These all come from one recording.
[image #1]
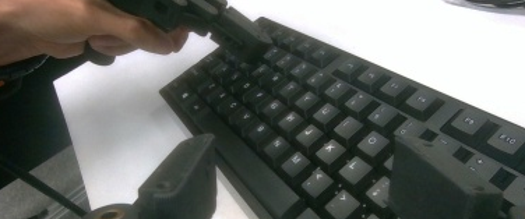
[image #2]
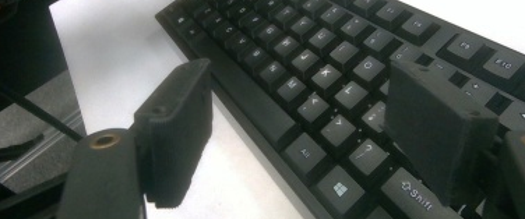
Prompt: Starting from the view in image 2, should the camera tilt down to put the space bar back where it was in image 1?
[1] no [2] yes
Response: 1

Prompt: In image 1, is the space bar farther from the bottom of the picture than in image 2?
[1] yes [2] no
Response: 2

